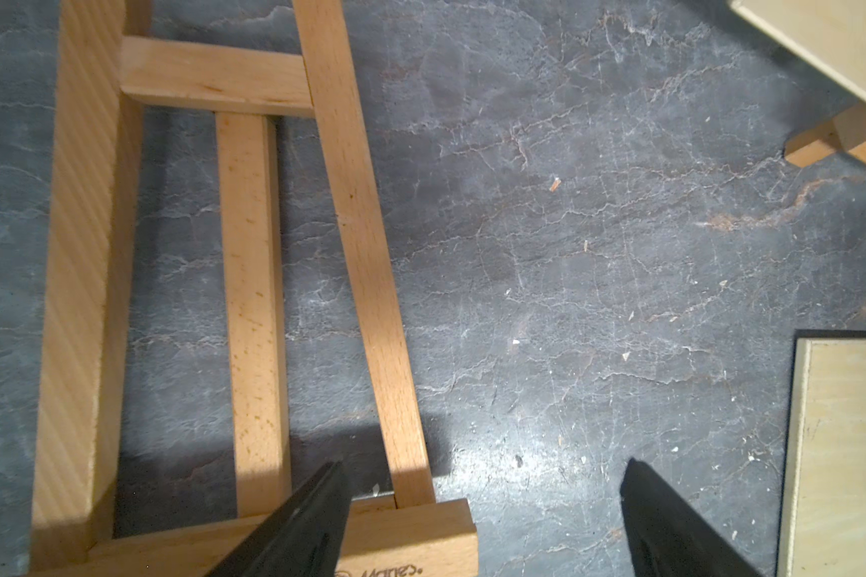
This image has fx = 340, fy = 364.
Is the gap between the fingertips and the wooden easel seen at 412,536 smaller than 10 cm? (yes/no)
Yes

